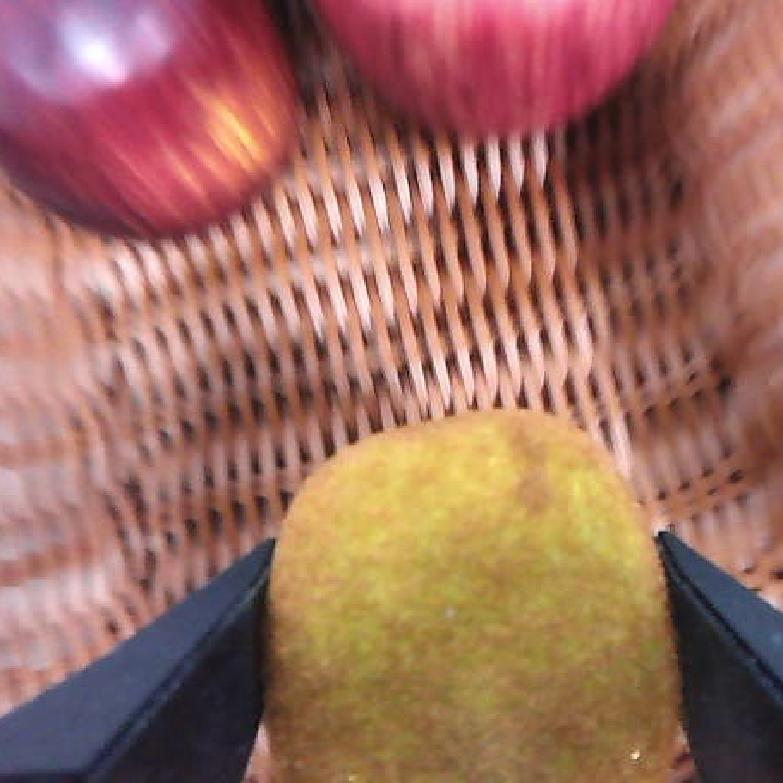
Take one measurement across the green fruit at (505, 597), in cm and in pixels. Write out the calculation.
Real size ≈ 5.0 cm
Edge pixels: (270, 597), (663, 597)
Size in pixels = 663 - 270 = 393 px
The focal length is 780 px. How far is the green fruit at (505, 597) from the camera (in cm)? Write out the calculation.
Depth = focal length · real size / size in pixels = 780 · 5.0 / 393 = 9.9 cm
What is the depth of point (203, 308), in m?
0.17
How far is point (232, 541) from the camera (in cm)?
16.8
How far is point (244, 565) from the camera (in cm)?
11.1
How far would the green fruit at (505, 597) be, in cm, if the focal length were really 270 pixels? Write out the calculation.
Depth = focal length · real size / size in pixels = 270 · 5.0 / 393 = 3.4 cm
